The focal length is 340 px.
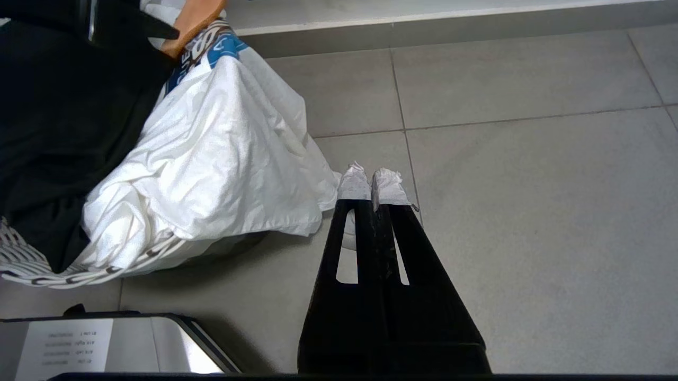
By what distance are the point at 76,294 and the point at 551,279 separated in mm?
955

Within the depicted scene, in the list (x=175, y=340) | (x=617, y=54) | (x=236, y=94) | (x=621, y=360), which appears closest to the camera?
(x=236, y=94)

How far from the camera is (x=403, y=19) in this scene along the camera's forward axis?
80.4 cm

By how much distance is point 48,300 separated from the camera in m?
0.69

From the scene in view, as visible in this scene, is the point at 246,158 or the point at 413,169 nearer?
the point at 246,158

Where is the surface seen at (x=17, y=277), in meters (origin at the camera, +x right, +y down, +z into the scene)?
(-0.349, 0.095, 0.362)

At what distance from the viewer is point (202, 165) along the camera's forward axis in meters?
0.36

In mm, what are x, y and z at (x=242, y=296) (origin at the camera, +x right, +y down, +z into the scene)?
(-198, 210, 672)

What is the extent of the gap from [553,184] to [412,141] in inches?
12.39

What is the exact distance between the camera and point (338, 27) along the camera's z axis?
80.3 centimetres

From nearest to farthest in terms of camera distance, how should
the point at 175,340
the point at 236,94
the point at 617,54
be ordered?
the point at 236,94
the point at 175,340
the point at 617,54

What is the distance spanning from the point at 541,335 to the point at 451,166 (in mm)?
369

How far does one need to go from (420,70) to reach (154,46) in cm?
60.6

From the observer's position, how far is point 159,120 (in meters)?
0.39

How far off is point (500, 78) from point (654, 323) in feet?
1.94

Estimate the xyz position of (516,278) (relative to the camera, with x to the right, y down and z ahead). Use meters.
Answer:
(0.343, 0.176, 0.672)

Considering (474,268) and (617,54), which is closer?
(474,268)

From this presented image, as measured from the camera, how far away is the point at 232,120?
343mm

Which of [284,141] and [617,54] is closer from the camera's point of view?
[284,141]

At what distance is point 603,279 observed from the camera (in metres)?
0.67

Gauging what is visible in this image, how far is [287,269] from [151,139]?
0.38 m

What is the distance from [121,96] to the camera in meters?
0.40

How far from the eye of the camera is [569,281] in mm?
669
